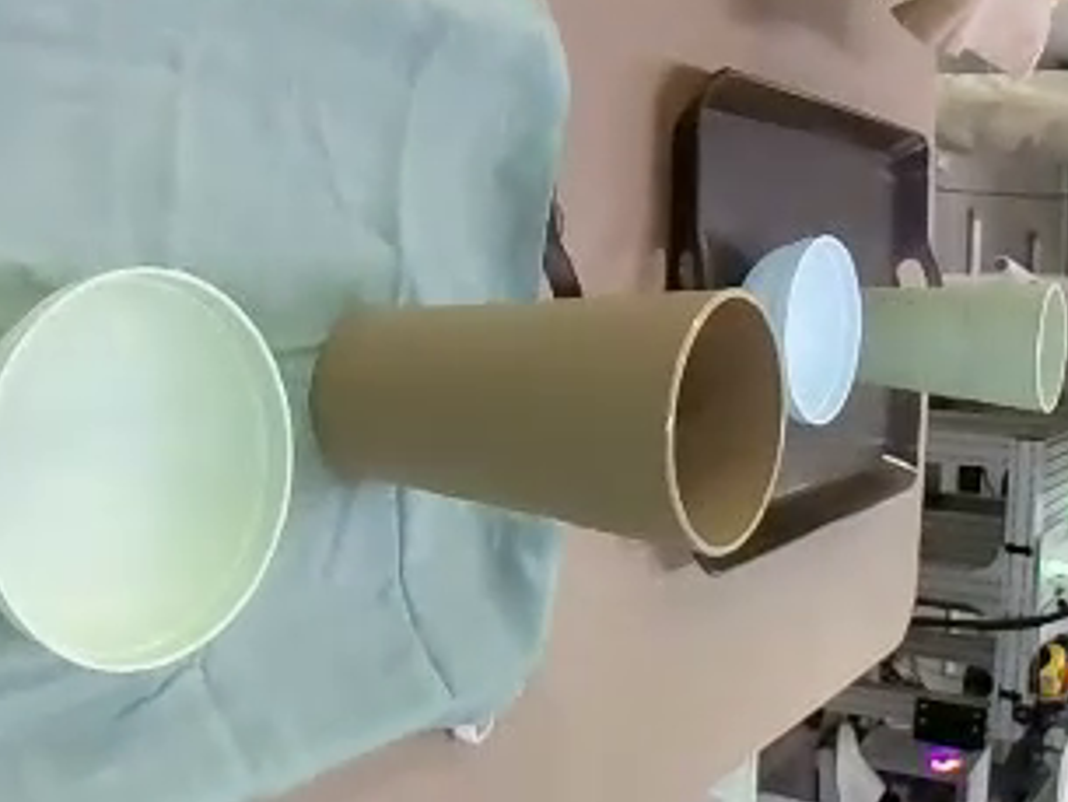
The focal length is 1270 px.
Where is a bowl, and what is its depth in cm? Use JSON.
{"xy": [120, 443], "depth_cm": 37.1}
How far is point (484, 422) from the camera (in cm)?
41.0
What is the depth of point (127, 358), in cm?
37.0
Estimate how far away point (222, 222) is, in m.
0.412
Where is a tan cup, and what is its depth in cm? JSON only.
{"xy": [625, 415], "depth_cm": 38.1}
